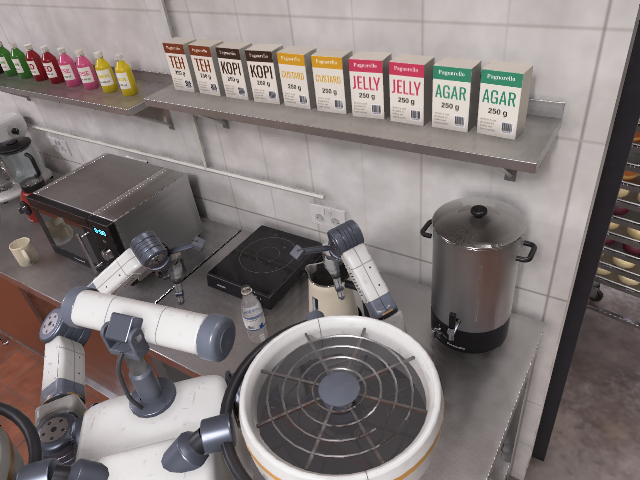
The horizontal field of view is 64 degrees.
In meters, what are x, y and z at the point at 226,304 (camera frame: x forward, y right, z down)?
(1.772, -0.324, 0.224)

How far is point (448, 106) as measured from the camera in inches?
46.42

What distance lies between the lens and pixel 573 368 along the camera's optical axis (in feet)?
8.104

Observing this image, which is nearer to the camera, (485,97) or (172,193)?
(485,97)

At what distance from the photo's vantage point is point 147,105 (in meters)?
1.636

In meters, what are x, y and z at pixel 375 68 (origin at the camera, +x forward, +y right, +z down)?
(1.228, 0.133, -0.412)

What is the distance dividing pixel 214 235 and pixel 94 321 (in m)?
1.306

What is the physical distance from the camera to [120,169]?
2.053m

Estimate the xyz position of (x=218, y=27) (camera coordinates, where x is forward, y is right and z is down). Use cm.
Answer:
(160.4, -31.9, -66.7)

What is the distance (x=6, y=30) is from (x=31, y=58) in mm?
409

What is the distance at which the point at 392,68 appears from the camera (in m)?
1.202

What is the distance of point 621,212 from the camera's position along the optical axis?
2098 millimetres

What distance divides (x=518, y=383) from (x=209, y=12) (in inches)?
56.03

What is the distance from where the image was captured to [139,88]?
1.868 m

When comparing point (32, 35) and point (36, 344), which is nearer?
point (32, 35)

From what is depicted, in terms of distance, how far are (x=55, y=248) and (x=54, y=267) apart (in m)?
0.082

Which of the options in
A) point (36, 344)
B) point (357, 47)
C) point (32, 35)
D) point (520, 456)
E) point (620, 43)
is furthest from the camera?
point (36, 344)

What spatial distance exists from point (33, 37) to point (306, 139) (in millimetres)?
1395

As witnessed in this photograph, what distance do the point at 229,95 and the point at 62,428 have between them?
1.018 metres

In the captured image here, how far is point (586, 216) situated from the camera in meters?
1.300

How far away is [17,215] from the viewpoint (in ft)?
7.994

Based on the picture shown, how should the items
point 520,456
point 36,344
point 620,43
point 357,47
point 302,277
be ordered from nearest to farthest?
point 620,43
point 357,47
point 302,277
point 520,456
point 36,344

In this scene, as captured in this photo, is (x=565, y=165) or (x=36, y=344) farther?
(x=36, y=344)
